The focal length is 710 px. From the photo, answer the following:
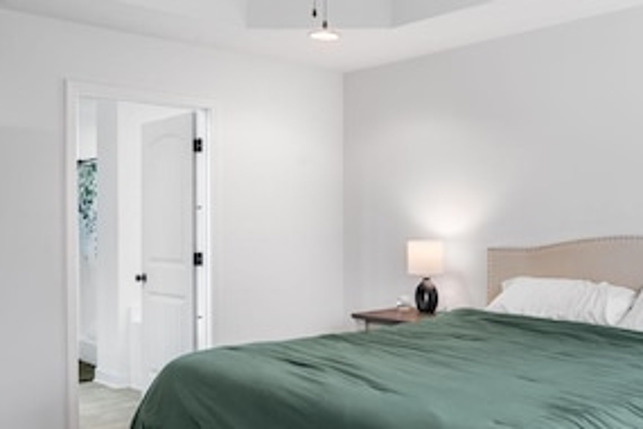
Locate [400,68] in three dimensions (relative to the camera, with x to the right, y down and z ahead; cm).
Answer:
(58, -103, 498)

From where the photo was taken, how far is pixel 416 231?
16.0ft

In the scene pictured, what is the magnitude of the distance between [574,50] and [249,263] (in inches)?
100

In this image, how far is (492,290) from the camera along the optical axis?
4.23m

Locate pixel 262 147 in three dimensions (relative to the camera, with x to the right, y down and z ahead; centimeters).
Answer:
(-37, -45, 501)

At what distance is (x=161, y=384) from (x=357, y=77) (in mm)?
3193

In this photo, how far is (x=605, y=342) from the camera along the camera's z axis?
276 cm

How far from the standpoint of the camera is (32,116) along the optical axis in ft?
13.5

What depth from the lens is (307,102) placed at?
5242 millimetres

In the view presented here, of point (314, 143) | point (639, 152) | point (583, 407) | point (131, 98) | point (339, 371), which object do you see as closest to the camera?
point (583, 407)

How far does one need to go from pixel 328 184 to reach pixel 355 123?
1.64 feet

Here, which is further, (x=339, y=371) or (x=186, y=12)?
(x=186, y=12)

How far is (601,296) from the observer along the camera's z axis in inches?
130

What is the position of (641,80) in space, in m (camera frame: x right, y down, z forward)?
(1.70, -0.71, 3.51)

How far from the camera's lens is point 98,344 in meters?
6.20

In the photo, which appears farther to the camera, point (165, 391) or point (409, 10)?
point (409, 10)

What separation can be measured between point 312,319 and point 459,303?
1.20 metres

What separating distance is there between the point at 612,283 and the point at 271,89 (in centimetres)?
269

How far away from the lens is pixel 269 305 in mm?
5053

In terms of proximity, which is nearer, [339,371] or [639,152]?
[339,371]

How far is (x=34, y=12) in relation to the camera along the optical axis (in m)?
4.08

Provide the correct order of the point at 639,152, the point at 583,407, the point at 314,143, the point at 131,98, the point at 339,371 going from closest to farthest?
the point at 583,407 → the point at 339,371 → the point at 639,152 → the point at 131,98 → the point at 314,143

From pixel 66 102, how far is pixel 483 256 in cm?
256
